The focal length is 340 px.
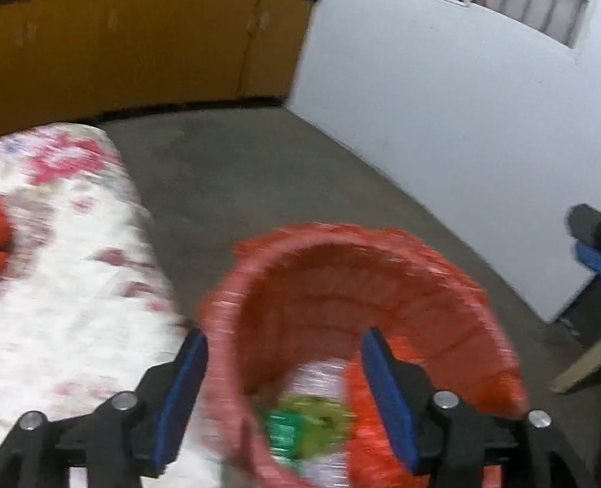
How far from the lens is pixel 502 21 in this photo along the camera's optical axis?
0.963 m

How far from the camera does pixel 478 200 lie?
1309 millimetres

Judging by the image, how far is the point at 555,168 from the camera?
998mm

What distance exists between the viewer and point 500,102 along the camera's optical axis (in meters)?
1.107

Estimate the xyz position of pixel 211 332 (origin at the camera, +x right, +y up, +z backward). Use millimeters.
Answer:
(-58, -58, -210)

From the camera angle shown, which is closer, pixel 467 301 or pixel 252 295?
pixel 252 295

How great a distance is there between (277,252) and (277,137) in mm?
1549

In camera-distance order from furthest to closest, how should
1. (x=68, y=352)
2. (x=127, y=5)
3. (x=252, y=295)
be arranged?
(x=127, y=5) → (x=252, y=295) → (x=68, y=352)

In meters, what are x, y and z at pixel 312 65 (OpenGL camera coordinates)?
(0.078, 1.079, -1.829)

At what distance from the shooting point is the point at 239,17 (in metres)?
1.463

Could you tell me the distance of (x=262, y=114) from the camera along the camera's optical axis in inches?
76.31

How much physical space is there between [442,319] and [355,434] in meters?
0.155

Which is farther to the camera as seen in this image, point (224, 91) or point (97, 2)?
point (224, 91)

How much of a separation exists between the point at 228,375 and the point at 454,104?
1.469 meters

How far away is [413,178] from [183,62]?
129.7cm

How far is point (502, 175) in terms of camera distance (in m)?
1.192

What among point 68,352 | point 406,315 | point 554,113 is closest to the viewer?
point 68,352

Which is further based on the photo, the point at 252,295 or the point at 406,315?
the point at 406,315

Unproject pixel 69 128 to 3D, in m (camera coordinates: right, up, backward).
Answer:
(-0.311, 0.160, -0.359)

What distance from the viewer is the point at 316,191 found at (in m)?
1.395

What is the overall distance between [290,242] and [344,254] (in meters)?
0.063

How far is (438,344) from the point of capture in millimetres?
341

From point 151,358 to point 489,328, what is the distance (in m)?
0.303
